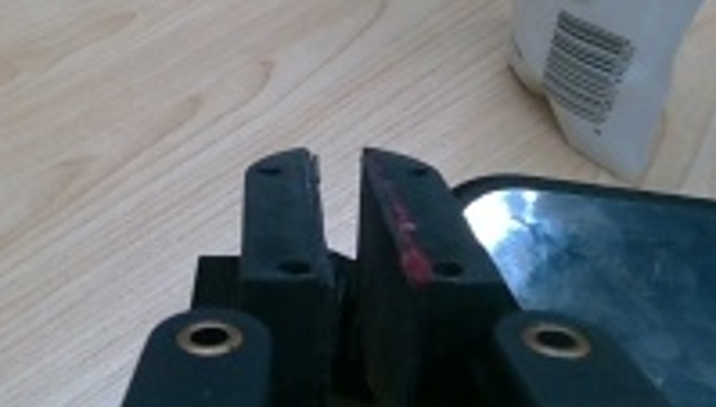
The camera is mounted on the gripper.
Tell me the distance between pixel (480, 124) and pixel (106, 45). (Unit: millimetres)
142 millimetres

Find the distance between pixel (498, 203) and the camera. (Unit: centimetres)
13.7 centimetres

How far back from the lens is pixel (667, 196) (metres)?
0.136 metres

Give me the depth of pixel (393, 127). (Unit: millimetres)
272 millimetres

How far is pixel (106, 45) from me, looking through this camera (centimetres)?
28.7 centimetres

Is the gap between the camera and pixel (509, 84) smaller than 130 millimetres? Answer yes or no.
no

